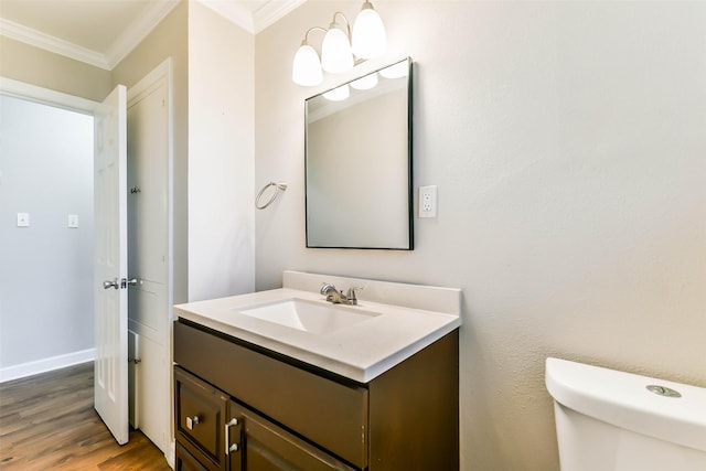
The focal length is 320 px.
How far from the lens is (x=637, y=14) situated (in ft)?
2.44

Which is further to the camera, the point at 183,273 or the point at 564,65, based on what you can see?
the point at 183,273

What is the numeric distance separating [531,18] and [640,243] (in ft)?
2.18

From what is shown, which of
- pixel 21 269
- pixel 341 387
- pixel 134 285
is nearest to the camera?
pixel 341 387

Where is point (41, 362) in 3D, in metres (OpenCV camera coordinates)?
(-2.44, 1.00, 2.47)

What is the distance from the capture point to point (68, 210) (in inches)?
104

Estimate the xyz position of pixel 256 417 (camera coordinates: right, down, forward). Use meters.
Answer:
(-0.24, 0.46, 0.79)

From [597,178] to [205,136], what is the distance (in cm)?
149

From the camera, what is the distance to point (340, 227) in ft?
4.21

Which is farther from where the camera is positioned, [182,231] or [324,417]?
[182,231]

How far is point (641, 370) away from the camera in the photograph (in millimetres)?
734

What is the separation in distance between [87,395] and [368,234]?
2369 mm

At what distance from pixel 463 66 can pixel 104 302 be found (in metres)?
2.20

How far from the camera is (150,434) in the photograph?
167 centimetres

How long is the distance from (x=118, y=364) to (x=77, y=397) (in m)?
0.90

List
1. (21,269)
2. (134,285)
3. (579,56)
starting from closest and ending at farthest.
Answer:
(579,56)
(134,285)
(21,269)

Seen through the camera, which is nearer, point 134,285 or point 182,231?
point 182,231

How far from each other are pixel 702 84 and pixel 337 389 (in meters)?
1.01

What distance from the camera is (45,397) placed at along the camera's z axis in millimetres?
2100

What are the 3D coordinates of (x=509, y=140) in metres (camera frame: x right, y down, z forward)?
(0.45, -0.28, 0.91)

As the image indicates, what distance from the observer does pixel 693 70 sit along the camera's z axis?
2.25 ft

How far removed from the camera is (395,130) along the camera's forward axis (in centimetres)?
112

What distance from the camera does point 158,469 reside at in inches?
58.2
